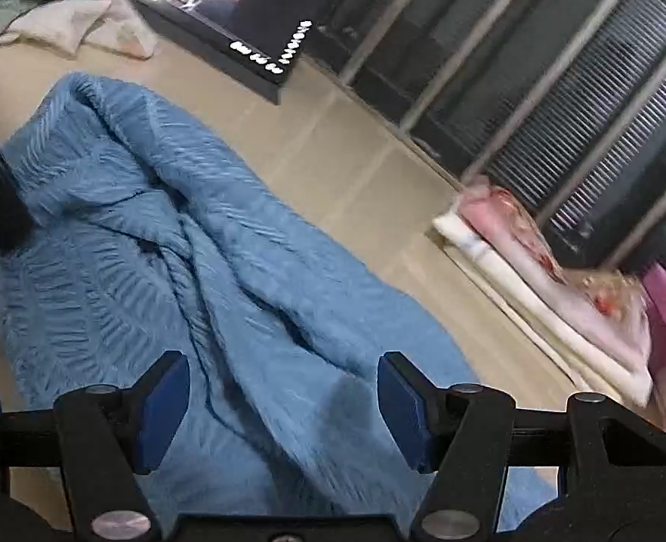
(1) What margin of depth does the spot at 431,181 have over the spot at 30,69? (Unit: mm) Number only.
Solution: 452
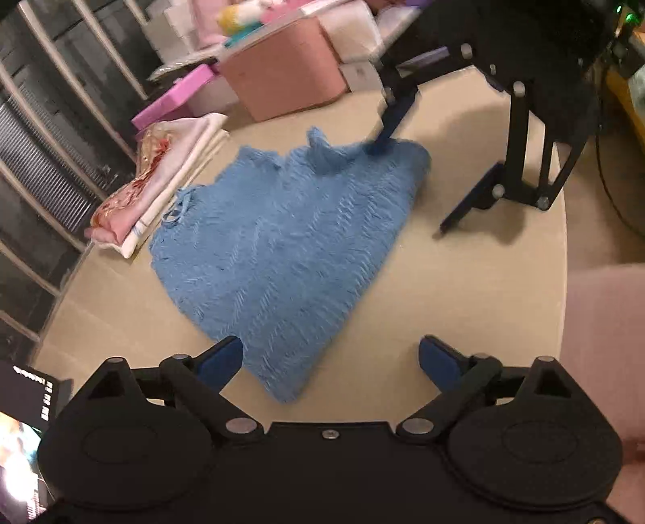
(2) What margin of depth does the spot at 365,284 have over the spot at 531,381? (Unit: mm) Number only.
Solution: 124
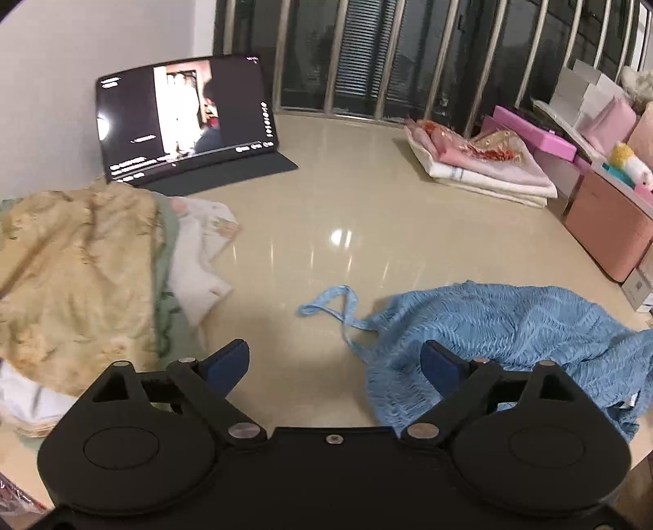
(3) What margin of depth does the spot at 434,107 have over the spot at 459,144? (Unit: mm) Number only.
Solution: 219
